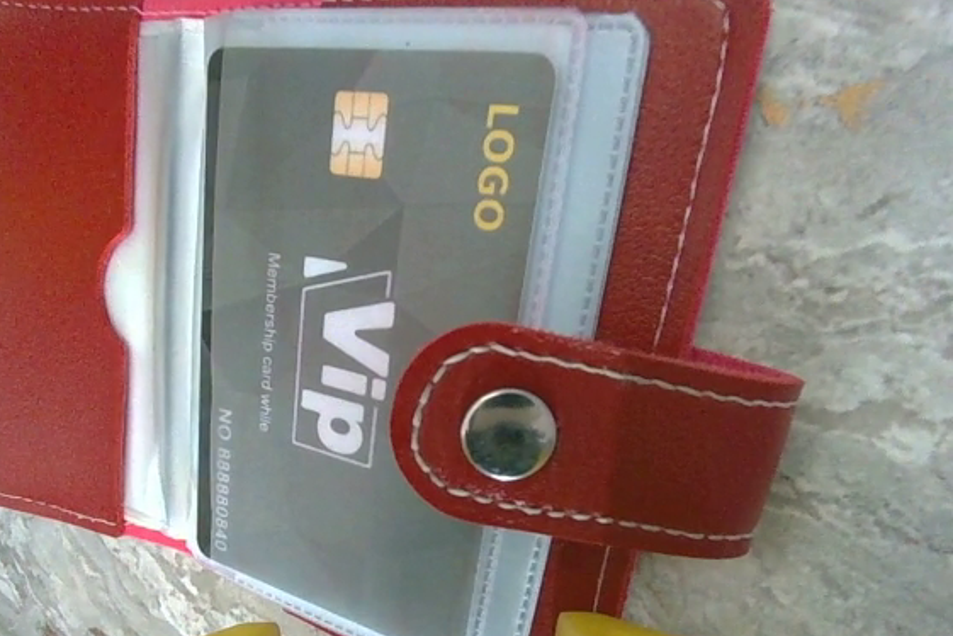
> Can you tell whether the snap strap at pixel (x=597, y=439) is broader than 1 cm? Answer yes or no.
yes
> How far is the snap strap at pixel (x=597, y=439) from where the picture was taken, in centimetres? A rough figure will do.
Roughly 7 cm from the viewpoint.
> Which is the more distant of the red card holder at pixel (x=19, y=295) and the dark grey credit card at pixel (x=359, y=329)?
It would be the red card holder.
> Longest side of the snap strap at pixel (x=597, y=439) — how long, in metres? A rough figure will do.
0.04 m end to end.
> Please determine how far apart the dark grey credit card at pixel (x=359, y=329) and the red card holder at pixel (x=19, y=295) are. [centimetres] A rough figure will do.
7 cm
